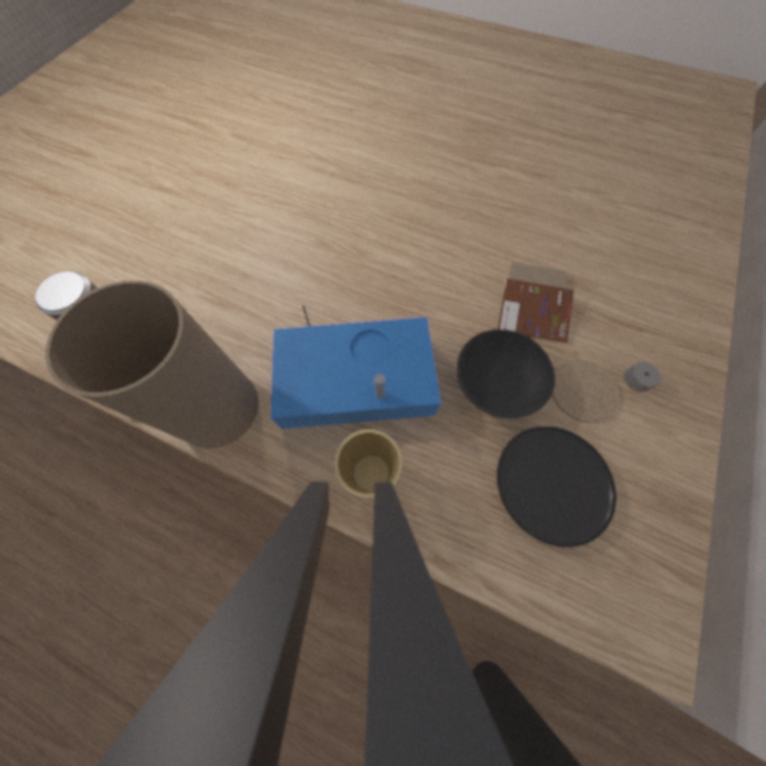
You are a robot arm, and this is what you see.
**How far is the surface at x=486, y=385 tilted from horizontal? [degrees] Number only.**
0

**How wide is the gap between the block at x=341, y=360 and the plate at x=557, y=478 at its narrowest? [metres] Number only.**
0.087

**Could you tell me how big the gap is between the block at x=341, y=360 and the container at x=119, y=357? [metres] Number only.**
0.030

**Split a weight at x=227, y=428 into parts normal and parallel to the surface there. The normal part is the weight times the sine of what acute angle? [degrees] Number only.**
0

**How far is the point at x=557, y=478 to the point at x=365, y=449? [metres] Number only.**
0.226

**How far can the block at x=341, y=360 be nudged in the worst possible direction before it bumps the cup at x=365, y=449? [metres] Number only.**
0.034

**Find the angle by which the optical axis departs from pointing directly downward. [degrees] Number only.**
22

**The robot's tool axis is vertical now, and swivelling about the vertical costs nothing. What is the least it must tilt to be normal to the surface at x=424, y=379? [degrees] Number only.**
0

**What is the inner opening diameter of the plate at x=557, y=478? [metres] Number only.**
0.130

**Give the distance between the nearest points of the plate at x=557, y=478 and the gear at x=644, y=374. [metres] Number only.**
0.104

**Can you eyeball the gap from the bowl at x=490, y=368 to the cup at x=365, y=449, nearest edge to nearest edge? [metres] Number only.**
0.113

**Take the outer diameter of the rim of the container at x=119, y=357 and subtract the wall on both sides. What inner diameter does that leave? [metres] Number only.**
0.100

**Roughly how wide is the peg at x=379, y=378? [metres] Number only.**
0.011

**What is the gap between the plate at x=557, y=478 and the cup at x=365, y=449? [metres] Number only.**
0.118

